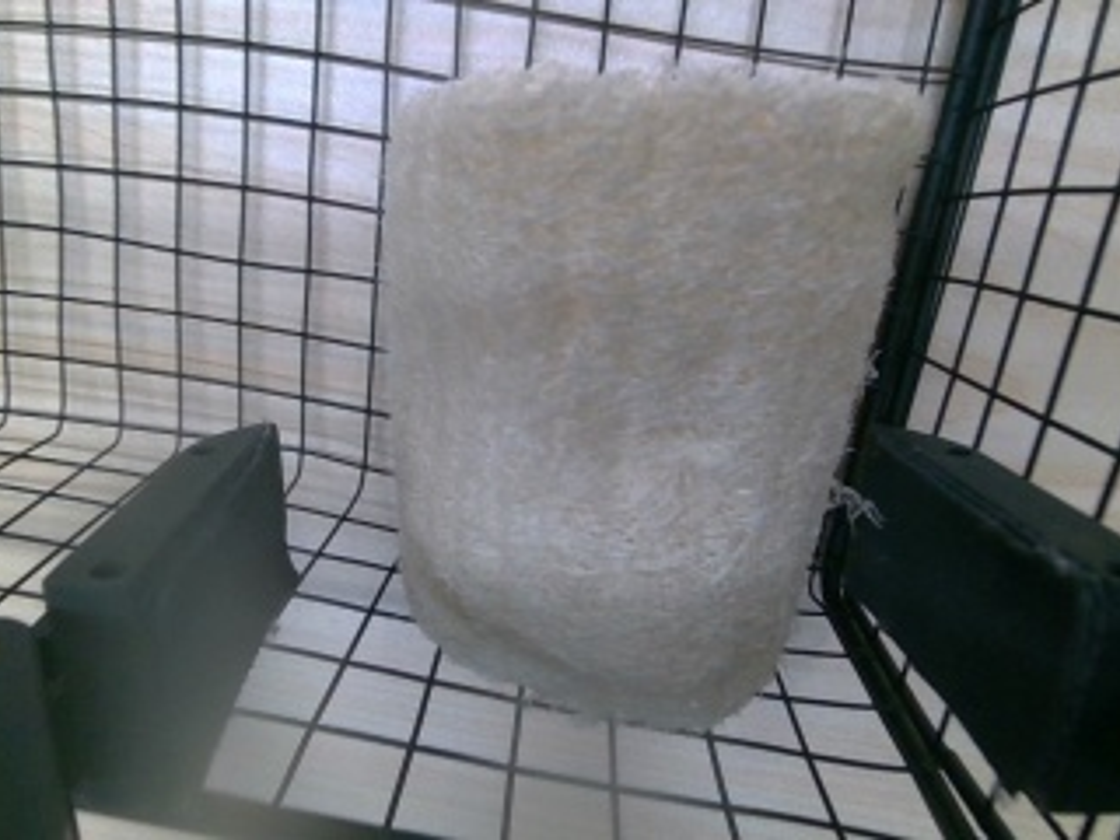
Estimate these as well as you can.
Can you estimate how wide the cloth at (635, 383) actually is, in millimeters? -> My estimate is 56 millimeters.
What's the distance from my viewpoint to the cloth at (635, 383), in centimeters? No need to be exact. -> The camera is 8 centimeters from the cloth at (635, 383).
